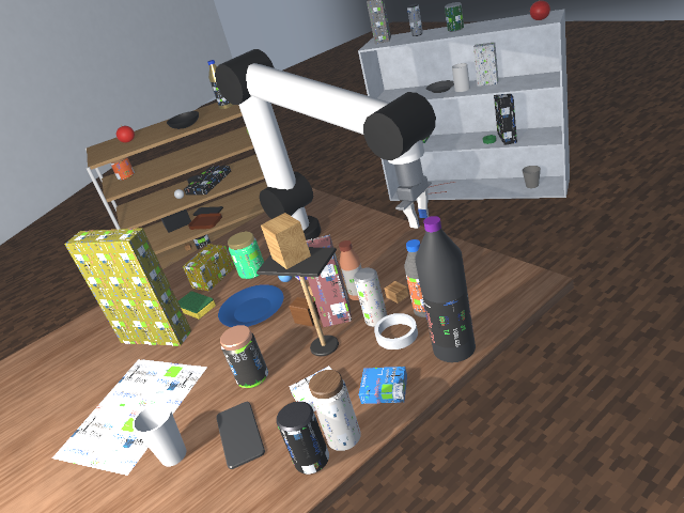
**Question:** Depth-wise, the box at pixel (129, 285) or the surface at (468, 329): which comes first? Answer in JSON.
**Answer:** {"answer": "surface at (468, 329)"}

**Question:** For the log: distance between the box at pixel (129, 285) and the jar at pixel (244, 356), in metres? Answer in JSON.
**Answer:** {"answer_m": 0.37}

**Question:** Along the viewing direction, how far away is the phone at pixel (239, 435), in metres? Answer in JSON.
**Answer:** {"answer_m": 1.15}

